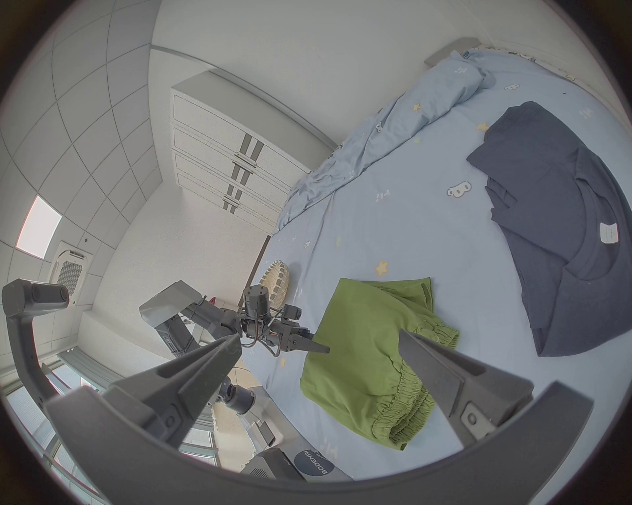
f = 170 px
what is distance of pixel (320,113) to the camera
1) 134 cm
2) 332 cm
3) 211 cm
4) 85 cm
1
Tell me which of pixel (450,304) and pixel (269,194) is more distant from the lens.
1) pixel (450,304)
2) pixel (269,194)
2
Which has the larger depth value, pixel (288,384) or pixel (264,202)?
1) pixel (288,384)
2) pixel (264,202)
2
